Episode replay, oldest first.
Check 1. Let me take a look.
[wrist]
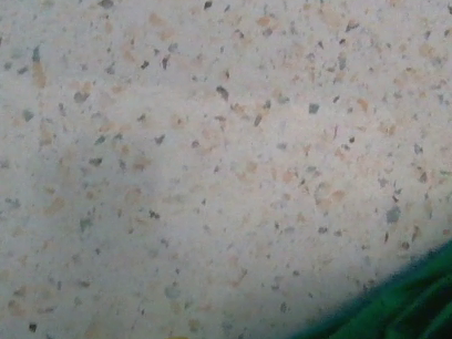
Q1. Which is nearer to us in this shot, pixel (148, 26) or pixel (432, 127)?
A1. pixel (148, 26)

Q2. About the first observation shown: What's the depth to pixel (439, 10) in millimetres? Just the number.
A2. 133

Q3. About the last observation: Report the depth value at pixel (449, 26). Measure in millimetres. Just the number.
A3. 134

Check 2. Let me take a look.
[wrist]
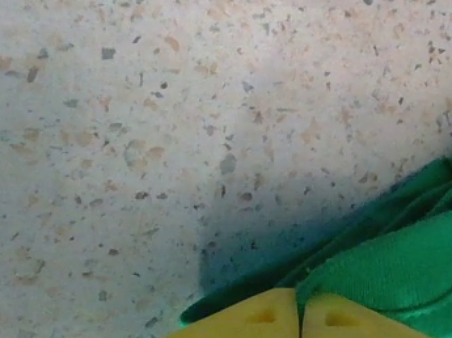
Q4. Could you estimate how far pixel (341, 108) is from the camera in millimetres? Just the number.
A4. 140

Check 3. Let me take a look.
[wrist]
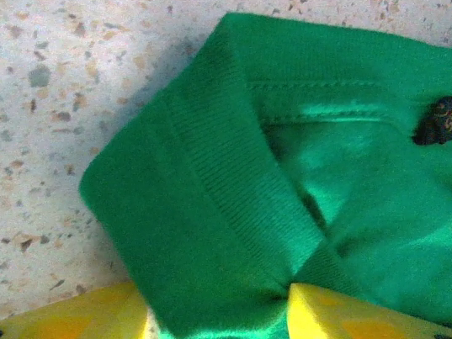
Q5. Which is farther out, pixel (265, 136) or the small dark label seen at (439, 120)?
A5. small dark label seen at (439, 120)

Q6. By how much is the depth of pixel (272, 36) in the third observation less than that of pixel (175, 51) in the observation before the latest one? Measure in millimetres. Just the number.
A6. 28

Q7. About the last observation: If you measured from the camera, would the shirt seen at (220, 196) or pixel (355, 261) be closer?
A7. shirt seen at (220, 196)

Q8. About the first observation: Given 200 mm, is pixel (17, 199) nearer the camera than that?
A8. yes

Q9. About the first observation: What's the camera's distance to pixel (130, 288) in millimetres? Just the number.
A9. 106

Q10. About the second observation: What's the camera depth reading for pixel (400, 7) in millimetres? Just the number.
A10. 144

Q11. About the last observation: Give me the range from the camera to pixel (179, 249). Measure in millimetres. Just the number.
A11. 83

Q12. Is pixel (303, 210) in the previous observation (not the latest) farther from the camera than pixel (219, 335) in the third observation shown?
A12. yes

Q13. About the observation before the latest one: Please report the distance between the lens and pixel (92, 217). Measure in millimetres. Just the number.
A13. 120

